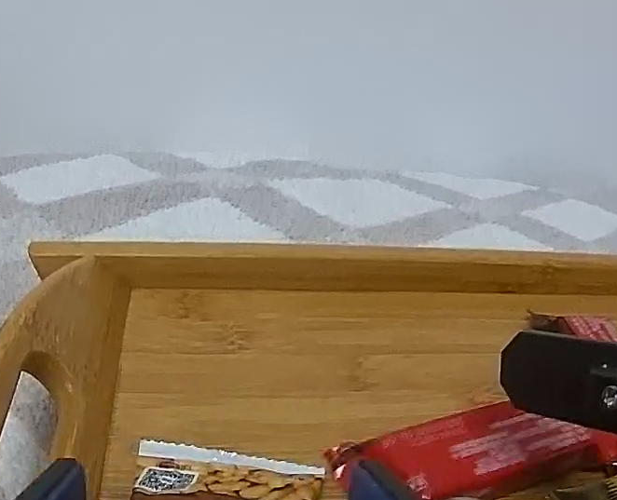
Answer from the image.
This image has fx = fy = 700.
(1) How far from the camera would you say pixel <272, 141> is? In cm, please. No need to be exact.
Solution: 53 cm
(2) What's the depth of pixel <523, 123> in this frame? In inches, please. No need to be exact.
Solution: 21 in
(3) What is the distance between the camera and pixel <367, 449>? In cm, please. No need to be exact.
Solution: 19 cm
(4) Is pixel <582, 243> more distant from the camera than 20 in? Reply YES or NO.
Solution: NO
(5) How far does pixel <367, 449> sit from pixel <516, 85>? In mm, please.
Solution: 410 mm
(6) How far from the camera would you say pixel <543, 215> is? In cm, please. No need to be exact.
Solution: 45 cm
